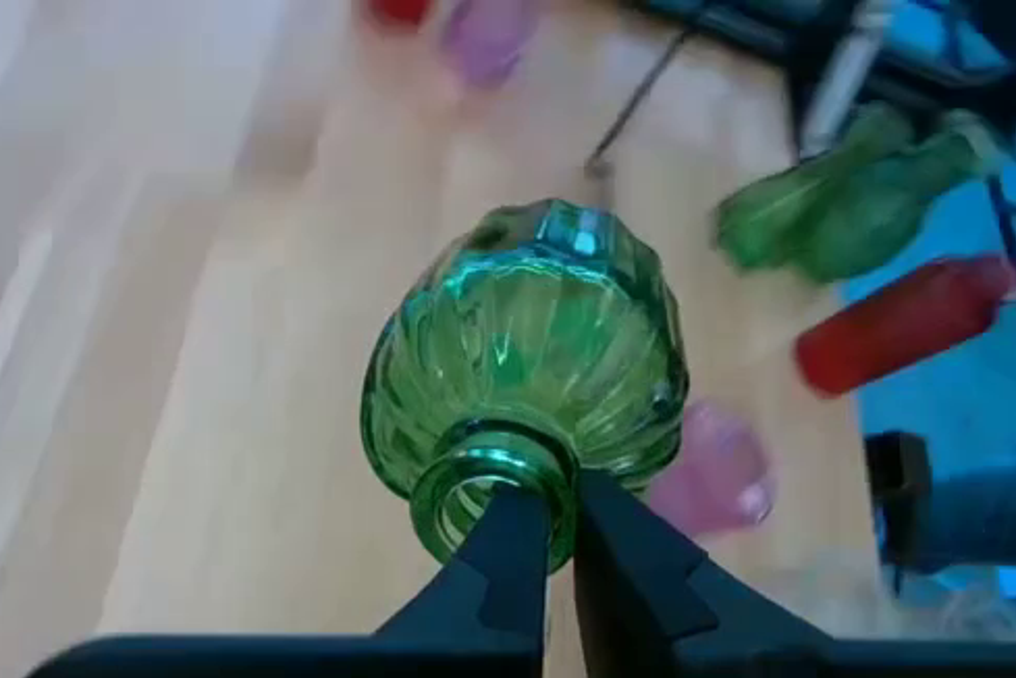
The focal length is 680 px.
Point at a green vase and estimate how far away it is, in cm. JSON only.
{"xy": [528, 375], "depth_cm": 11.6}
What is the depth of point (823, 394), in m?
0.475
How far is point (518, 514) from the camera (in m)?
0.086
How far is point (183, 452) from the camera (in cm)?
36.8
